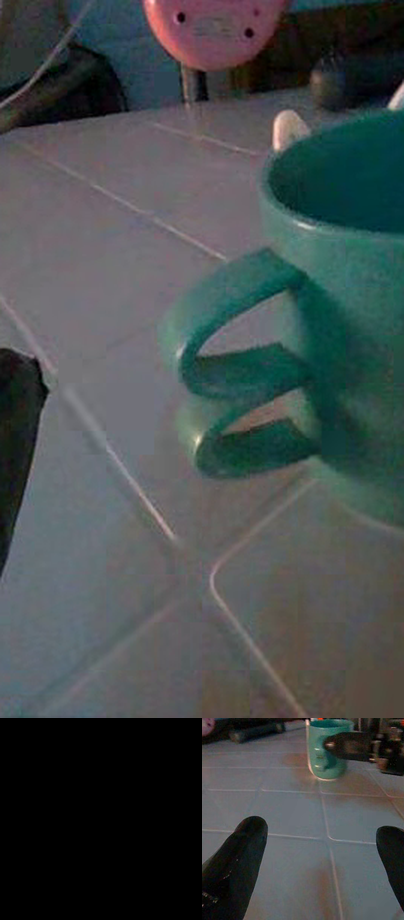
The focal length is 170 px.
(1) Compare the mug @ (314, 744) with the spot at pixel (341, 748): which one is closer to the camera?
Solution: The spot at pixel (341, 748)
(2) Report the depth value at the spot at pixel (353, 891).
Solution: Approx. 14.2 centimetres
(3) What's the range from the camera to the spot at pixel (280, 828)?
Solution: Approx. 21.4 centimetres
